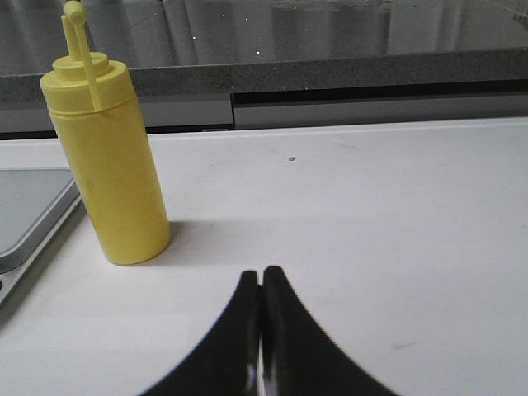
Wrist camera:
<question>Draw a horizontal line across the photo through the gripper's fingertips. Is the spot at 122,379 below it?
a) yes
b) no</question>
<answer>a) yes</answer>
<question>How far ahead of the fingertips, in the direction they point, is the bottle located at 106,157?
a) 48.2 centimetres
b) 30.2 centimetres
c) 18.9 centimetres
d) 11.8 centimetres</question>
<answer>c) 18.9 centimetres</answer>
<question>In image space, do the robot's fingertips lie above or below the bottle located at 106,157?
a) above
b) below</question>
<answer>b) below</answer>
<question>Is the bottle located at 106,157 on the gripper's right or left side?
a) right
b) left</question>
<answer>b) left</answer>
